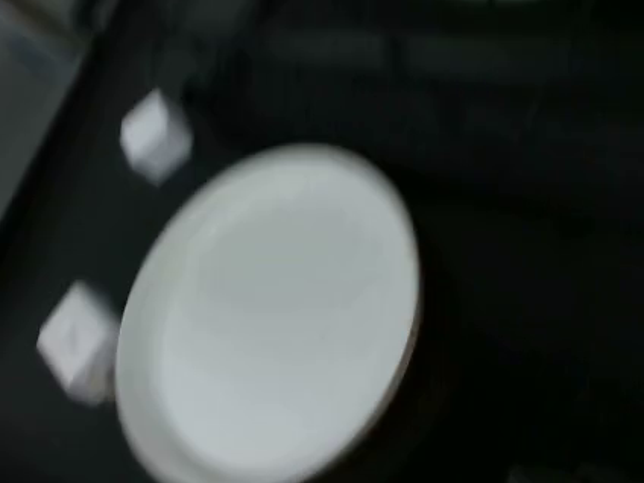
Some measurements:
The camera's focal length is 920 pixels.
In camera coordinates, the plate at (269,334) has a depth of 47 centimetres.
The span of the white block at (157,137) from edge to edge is 5 centimetres.
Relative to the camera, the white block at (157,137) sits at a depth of 59 centimetres.
